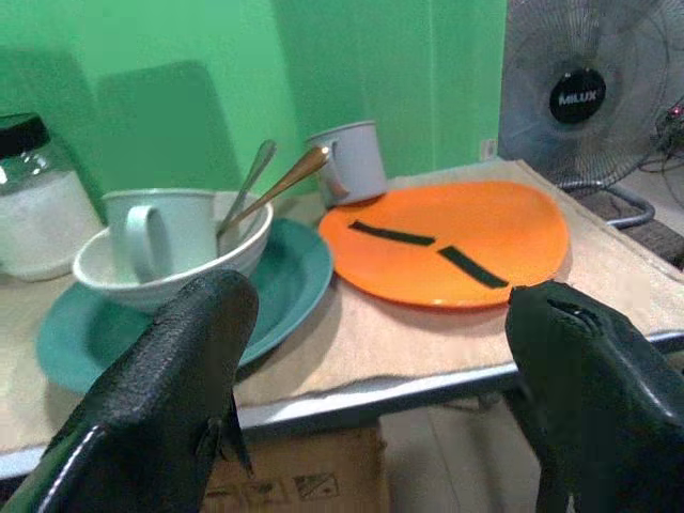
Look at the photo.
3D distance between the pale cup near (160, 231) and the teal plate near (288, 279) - 11.5 cm
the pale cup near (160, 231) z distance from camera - 29.9 cm
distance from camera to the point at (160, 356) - 6.5 cm
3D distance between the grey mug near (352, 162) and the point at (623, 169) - 71.4 cm
